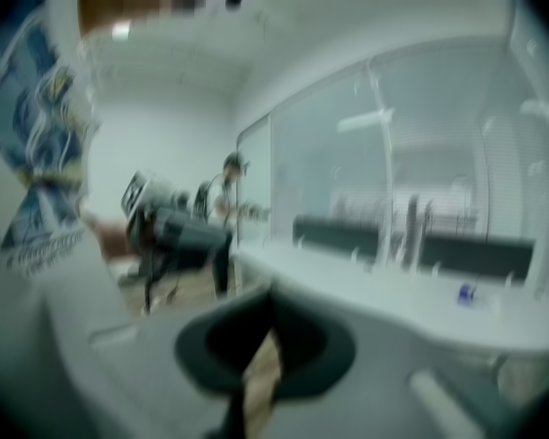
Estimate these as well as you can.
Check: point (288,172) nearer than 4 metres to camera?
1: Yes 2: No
1: Yes
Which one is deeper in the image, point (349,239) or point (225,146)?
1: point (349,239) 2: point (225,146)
2: point (225,146)
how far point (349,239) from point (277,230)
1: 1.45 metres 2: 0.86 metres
2: 0.86 metres
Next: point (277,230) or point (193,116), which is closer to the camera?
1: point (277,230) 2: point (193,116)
1: point (277,230)
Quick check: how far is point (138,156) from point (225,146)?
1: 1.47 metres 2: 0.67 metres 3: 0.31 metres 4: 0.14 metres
1: 1.47 metres
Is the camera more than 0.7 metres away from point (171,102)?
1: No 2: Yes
2: Yes
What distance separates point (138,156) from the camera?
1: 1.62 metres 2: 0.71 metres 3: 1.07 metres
1: 1.62 metres
